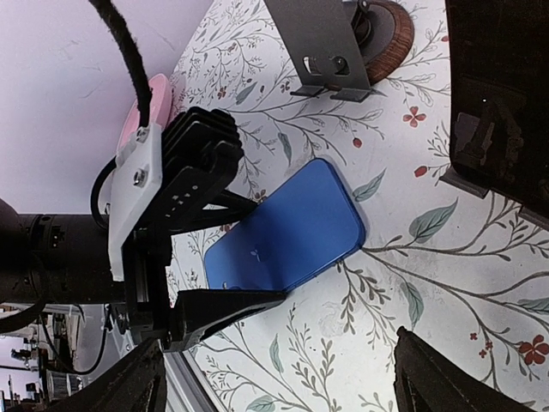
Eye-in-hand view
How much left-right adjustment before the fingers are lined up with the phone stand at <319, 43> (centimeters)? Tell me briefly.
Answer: Roughly 2.9 centimetres to the right.
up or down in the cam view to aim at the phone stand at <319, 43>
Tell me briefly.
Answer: Looks like up.
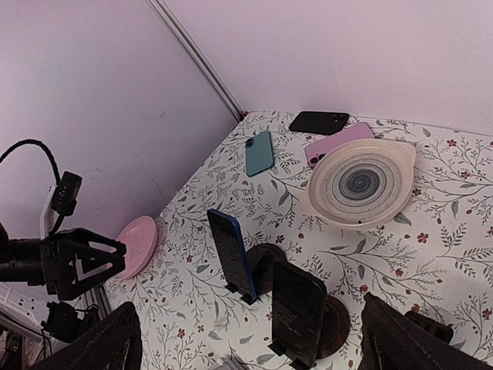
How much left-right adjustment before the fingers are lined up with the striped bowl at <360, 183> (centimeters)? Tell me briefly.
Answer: Roughly 19.0 centimetres to the right.
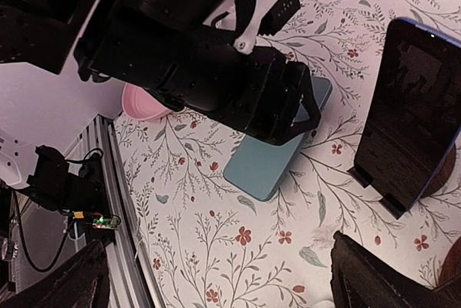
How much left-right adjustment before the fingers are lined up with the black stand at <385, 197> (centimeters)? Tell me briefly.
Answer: Roughly 14.7 centimetres to the right.
